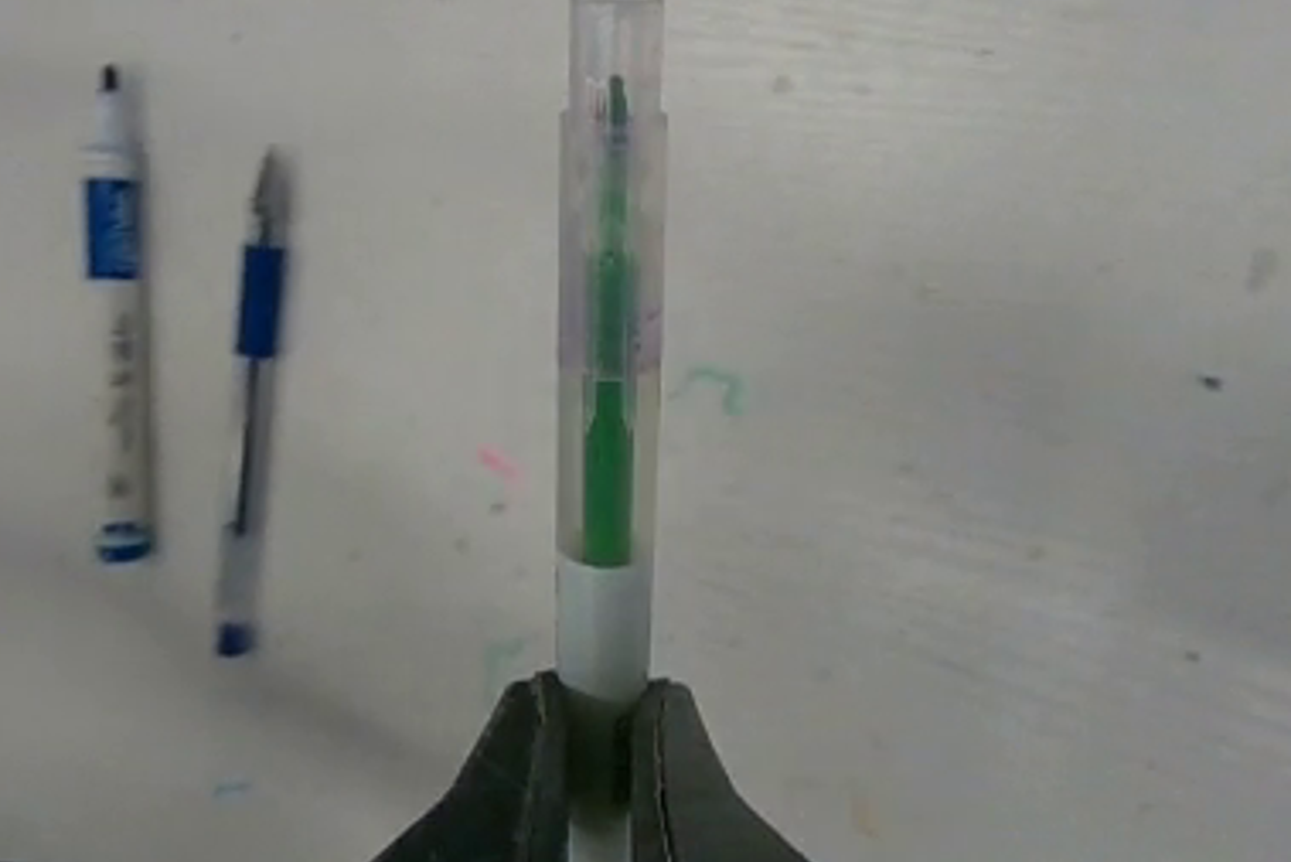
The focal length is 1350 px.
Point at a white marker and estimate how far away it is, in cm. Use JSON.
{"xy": [114, 161], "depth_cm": 36.4}
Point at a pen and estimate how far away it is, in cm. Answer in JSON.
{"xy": [270, 195], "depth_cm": 34.7}
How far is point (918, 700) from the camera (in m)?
0.27
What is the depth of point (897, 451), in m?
0.26
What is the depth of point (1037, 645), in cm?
25.2
